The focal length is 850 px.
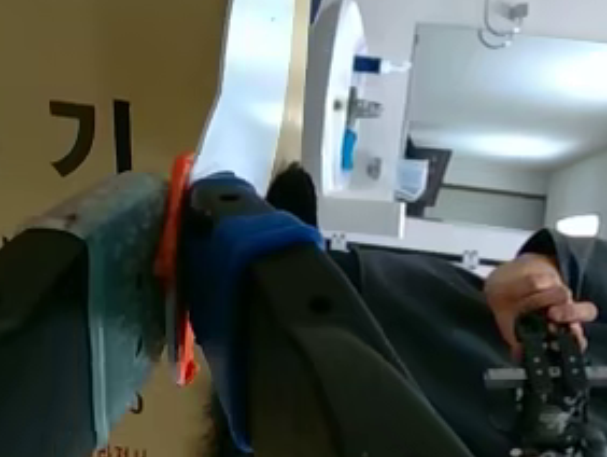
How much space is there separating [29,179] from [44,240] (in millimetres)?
75

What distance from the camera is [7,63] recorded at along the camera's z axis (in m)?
0.145

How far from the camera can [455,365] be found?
982 millimetres

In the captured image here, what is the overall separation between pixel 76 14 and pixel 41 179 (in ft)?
0.113

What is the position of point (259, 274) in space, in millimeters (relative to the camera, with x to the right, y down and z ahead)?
(-5, 5, 85)

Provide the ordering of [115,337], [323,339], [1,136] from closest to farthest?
1. [323,339]
2. [115,337]
3. [1,136]

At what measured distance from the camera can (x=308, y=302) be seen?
8.1cm

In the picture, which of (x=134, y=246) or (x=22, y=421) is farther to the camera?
(x=134, y=246)

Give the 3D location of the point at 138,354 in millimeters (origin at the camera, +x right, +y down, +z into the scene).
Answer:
(-21, 16, 107)

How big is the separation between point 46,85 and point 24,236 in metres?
0.066

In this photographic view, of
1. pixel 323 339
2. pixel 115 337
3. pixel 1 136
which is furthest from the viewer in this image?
pixel 1 136

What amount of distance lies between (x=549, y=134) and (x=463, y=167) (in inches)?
12.15

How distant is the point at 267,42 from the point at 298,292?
88mm

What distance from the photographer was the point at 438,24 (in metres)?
2.638

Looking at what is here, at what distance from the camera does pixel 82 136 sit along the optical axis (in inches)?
5.92

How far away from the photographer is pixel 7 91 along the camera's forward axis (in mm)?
148

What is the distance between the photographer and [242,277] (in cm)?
8.8

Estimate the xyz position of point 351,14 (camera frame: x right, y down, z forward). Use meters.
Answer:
(0.135, -0.608, 2.375)

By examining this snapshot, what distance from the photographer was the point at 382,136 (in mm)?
2603

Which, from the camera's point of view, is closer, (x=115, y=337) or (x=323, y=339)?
(x=323, y=339)

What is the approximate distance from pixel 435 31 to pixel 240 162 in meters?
2.624

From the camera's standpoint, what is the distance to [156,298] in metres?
0.108
